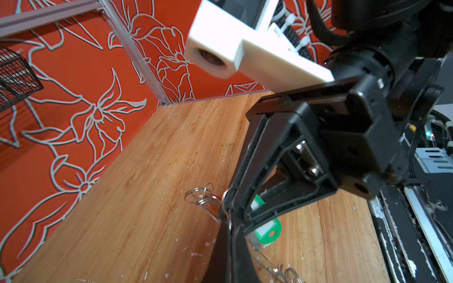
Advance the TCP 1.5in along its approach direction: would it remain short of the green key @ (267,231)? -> No
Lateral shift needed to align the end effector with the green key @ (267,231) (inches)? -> Right: 1.2in
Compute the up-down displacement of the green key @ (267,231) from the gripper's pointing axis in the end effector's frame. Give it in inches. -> Down: 1.1in
